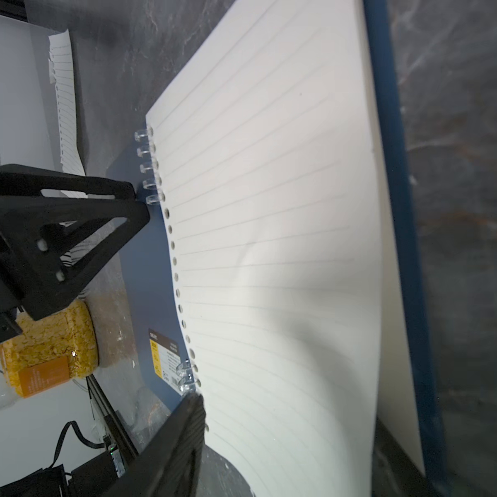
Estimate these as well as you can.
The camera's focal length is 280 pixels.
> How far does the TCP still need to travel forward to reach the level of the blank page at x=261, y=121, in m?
approximately 0.049 metres
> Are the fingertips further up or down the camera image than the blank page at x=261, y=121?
down
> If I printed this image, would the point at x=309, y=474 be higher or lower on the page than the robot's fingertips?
lower
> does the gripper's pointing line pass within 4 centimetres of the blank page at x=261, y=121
no
